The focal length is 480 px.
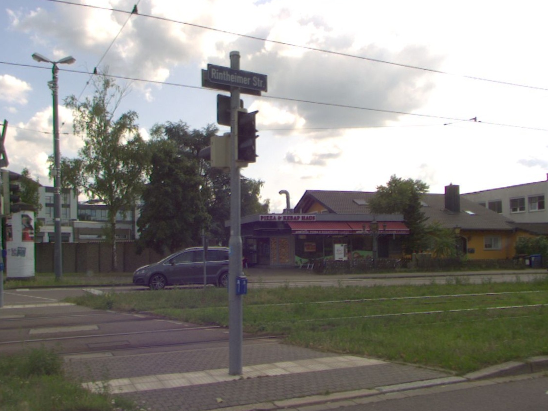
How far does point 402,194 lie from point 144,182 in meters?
20.0

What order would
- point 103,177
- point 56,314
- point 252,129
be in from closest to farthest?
point 252,129 < point 56,314 < point 103,177

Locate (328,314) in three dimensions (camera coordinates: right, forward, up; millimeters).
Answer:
(1249, 11077, -2412)

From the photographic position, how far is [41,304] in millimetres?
13052

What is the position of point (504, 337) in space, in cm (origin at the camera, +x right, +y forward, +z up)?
(345, 742, -192)

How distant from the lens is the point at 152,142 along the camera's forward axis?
109ft

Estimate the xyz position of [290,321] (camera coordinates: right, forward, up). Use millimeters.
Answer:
(337, 9930, -2311)

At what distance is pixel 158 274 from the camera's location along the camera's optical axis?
1928cm

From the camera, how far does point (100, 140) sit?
1281 inches

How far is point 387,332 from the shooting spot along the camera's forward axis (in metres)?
8.13

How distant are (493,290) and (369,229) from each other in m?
19.1

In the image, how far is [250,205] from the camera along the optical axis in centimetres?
6426

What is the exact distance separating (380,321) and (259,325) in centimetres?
250

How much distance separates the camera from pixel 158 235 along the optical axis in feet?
96.8

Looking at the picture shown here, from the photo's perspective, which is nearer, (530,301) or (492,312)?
(492,312)

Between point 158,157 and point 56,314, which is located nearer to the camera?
point 56,314

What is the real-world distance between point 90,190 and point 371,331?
2841 cm

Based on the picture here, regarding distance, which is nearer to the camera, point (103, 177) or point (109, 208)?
point (109, 208)

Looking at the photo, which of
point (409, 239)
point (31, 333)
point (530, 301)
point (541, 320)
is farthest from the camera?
point (409, 239)

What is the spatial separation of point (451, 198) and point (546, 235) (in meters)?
8.85

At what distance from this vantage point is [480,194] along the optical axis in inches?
2492

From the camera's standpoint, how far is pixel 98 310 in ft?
39.3

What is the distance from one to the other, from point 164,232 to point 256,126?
2502 centimetres
